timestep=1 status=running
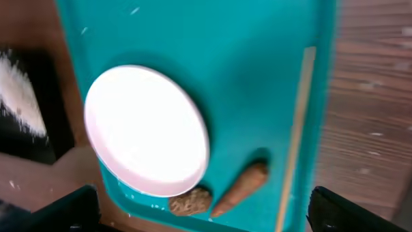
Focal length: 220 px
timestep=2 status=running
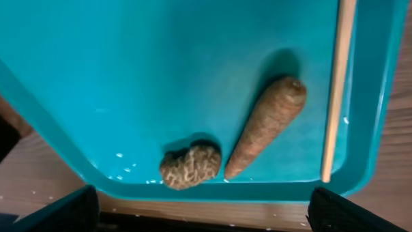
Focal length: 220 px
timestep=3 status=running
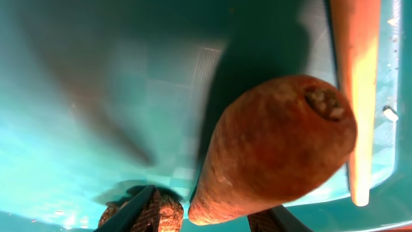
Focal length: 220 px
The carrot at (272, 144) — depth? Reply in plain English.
Looking through the camera, the carrot at (272, 144) is about 4.6 cm away.
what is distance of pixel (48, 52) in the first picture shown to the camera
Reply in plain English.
Pixel (48, 52) in the first picture shown lies at roughly 32.5 cm from the camera.
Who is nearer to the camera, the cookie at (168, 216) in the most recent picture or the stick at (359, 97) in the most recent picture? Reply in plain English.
Between the cookie at (168, 216) in the most recent picture and the stick at (359, 97) in the most recent picture, the one that comes first in depth is the stick.
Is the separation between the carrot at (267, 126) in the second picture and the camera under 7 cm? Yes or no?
No.
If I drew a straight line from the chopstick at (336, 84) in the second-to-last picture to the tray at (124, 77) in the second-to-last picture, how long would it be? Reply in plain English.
The estimated distance from the tray at (124, 77) in the second-to-last picture to the chopstick at (336, 84) in the second-to-last picture is 15.6 cm.
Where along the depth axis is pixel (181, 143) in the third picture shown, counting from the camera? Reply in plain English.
Along the camera's viewing axis, pixel (181, 143) in the third picture shown is 8.7 cm out.
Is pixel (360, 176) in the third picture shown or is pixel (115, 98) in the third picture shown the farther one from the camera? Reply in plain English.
Out of pixel (360, 176) in the third picture shown and pixel (115, 98) in the third picture shown, the one further from the camera is pixel (360, 176) in the third picture shown.
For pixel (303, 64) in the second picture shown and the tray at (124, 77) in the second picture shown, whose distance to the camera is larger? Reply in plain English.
Of the pair pixel (303, 64) in the second picture shown and the tray at (124, 77) in the second picture shown, the one farther out is the tray at (124, 77) in the second picture shown.
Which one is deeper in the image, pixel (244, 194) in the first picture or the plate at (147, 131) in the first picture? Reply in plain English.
Of the two, the plate at (147, 131) in the first picture and pixel (244, 194) in the first picture, the farther is the plate at (147, 131) in the first picture.
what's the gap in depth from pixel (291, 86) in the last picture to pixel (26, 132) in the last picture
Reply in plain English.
Seen from the camera, pixel (26, 132) in the last picture lies further off than pixel (291, 86) in the last picture by about 3.8 cm.
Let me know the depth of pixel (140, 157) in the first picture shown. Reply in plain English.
From the lens, pixel (140, 157) in the first picture shown is about 32.7 cm away.
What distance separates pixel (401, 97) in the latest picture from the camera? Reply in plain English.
Along the camera's viewing axis, pixel (401, 97) in the latest picture is 6.2 cm out.
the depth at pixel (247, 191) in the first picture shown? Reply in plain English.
The depth at pixel (247, 191) in the first picture shown is 25.5 cm.
